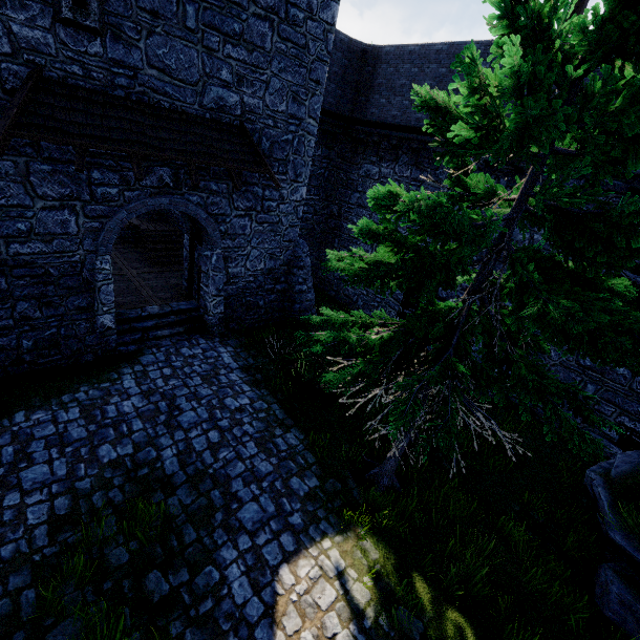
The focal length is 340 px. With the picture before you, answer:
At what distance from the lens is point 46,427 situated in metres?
6.82

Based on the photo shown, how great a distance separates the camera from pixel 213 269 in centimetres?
1068

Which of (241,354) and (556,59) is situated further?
(241,354)

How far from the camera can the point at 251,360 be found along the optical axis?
35.1ft

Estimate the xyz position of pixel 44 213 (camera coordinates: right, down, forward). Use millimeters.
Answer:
(-6117, -2371, 7389)

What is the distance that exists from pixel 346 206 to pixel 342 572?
14362mm

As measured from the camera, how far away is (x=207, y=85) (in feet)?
27.3

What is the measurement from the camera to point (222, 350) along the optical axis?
10.8 metres

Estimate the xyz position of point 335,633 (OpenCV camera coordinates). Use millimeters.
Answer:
(214, 4538, 4893)

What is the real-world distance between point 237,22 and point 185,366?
350 inches

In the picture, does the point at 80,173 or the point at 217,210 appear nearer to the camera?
the point at 80,173

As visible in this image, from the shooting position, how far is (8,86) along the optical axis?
6195 mm

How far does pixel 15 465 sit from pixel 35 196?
543 centimetres

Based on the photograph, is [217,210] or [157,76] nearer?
[157,76]

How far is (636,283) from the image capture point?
364 inches

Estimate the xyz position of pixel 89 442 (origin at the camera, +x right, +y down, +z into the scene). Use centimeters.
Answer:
(-472, 249, 685)

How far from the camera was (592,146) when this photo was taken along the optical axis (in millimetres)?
3729

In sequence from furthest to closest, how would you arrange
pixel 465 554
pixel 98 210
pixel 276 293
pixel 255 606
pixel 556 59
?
1. pixel 276 293
2. pixel 98 210
3. pixel 465 554
4. pixel 255 606
5. pixel 556 59

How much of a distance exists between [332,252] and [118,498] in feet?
19.4

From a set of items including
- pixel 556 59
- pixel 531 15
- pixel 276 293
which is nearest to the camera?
pixel 531 15

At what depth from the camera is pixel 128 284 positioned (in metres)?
12.2

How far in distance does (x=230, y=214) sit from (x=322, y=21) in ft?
19.6

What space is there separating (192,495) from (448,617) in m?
4.80
